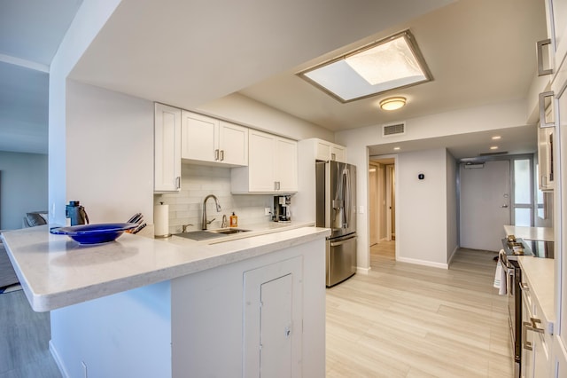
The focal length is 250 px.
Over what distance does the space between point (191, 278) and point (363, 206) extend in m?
3.93

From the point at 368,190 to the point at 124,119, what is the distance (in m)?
3.79

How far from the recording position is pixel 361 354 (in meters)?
2.18

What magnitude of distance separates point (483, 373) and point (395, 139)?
10.2ft

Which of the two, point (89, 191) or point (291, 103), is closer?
point (89, 191)

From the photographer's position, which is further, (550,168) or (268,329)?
(550,168)

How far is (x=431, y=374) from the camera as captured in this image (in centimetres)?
193

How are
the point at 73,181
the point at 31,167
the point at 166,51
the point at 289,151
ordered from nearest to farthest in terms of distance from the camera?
the point at 166,51 < the point at 73,181 < the point at 289,151 < the point at 31,167

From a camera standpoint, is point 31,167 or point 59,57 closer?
point 59,57

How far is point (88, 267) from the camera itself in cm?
84

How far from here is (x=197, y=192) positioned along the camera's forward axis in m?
3.00

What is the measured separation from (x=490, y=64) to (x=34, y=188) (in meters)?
10.4

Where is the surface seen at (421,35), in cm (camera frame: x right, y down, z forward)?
(104, -116, 188)

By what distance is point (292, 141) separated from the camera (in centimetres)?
394

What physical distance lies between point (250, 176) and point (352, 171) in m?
1.94

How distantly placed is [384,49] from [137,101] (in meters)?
2.13

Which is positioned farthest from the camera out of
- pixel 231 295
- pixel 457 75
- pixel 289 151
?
pixel 289 151

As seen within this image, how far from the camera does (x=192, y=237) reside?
8.40 ft

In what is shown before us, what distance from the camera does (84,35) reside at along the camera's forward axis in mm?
1427

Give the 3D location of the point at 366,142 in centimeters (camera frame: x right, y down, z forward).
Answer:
(146, -82, 438)

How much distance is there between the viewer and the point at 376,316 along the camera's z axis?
2.84 meters

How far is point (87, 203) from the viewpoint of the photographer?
1.85m

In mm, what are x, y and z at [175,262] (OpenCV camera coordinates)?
(-381, 259, 879)
